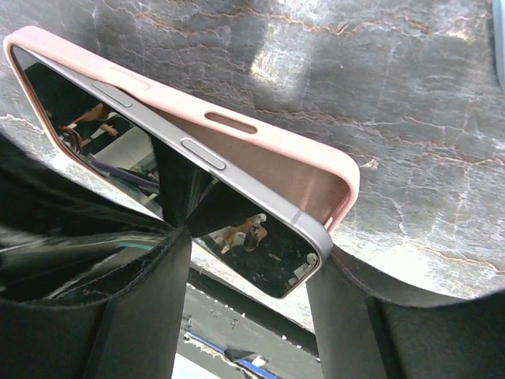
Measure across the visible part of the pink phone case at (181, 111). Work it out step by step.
Real size ~ 14.2 cm
Edge pixels: (21, 28), (354, 201)
Size in pixels = sqrt((354 - 21)**2 + (201 - 28)**2) = 375 px
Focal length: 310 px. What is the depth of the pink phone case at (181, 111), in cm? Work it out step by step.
Distance from the camera = focal length * real size / size in pixels = 310 * 14.2 / 375 = 11.7 cm
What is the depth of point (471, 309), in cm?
4.1
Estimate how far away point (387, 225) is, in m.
0.13
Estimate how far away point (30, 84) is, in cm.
12.8
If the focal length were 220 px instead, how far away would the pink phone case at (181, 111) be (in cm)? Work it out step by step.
Distance from the camera = focal length * real size / size in pixels = 220 * 14.2 / 375 = 8.3 cm
